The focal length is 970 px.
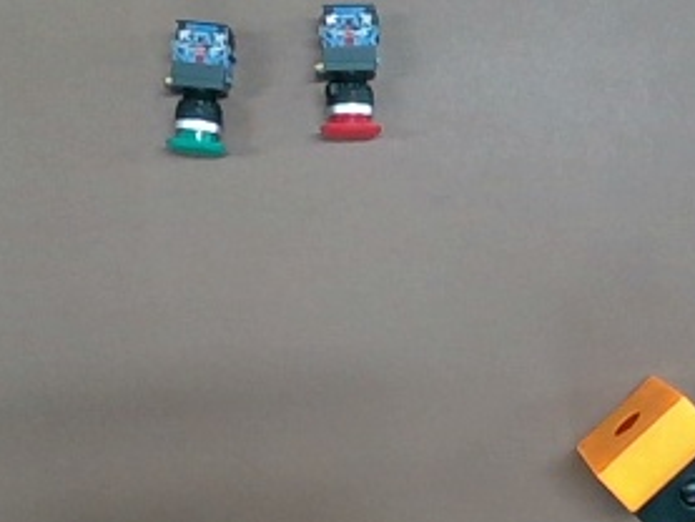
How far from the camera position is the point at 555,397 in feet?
2.12

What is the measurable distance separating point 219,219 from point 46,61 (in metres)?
0.15

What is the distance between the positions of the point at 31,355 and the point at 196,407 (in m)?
0.12

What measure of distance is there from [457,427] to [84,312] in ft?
0.86

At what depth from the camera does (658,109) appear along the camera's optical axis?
0.63 meters

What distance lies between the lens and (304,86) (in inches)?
25.36

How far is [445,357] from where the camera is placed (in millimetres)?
650

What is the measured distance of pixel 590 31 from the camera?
24.84 inches

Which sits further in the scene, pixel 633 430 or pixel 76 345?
pixel 76 345

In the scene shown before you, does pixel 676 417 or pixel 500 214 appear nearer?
pixel 676 417

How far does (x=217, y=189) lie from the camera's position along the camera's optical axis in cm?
65.1

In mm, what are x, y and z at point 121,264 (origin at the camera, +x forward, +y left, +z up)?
(657, 150, -4)

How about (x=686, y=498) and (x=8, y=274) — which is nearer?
(x=686, y=498)

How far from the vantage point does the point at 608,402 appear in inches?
25.39

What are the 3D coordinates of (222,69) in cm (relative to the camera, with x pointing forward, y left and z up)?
(61.9, 7.7, 11.7)

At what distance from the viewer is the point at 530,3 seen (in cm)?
63.2

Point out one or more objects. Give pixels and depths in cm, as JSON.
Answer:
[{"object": "green-capped button", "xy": [199, 86], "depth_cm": 62.3}, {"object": "red button", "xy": [350, 69], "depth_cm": 61.3}]

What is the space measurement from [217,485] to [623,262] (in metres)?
0.31
